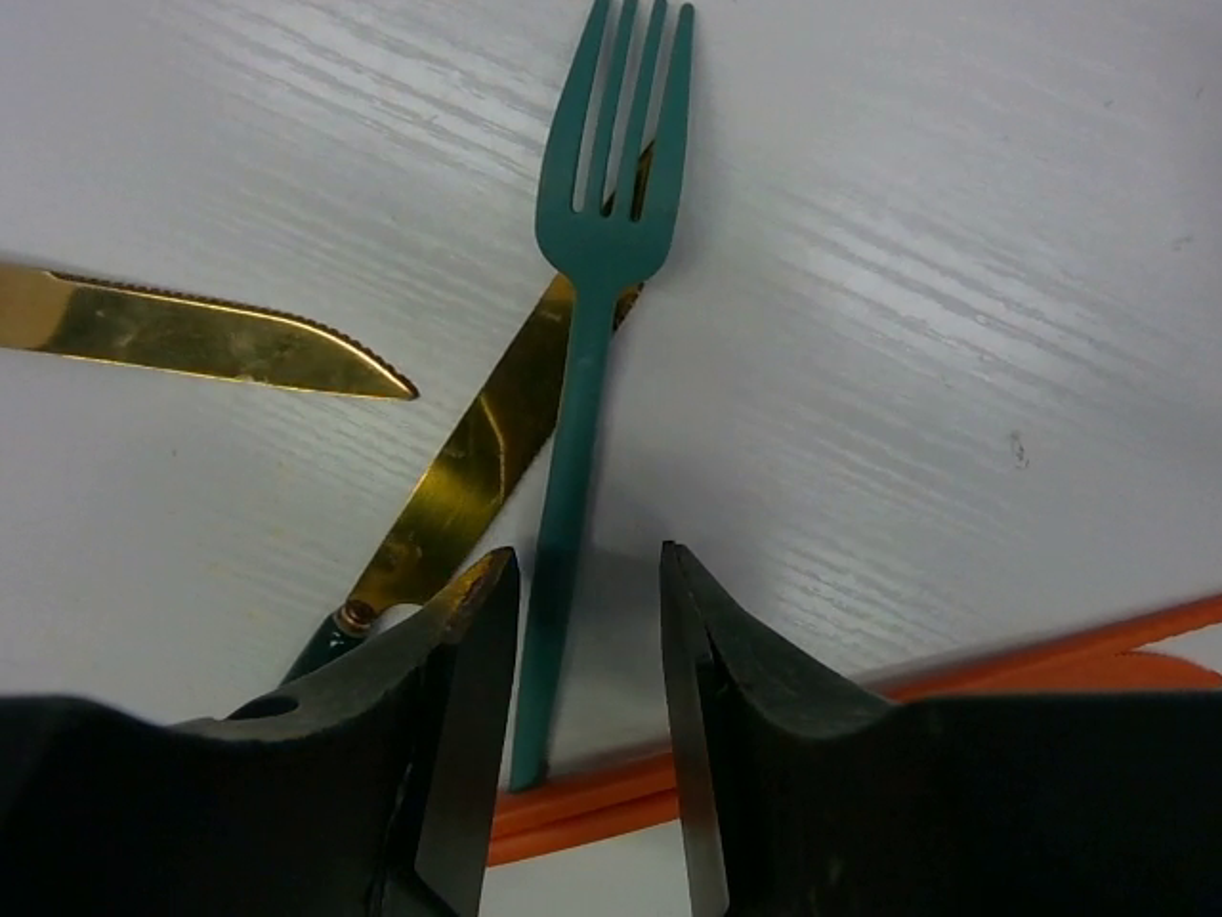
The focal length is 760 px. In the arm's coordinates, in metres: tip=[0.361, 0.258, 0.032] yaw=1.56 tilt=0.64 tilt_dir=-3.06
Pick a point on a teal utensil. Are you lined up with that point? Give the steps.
Teal utensil: pixel (613, 247)
Where the gripper would land if it went straight down: (591, 551)
Gap right in the picture ≈ 0.006 m
Gap up in the picture ≈ 0.059 m
Picture right, in the arm's axes = (cos(yaw), sin(yaw)) = (cos(1.56), sin(1.56)) = (0.011, 1.000)
Picture up, in the arm's axes = (-sin(yaw), cos(yaw)) = (-1.000, 0.011)
Move = gap right × picture right + gap up × picture up = 0.006 × (0.011, 1.000) + 0.059 × (-1.000, 0.011) = (-0.059, 0.007) m
Goal = tip + move = (0.361, 0.258) + (-0.059, 0.007) = (0.302, 0.265) m
Distance to move = √((-0.059)² + 0.007²) = 0.059 m
Lined up (within 0.02 m)? 0.059 ≥ 0.02, so no
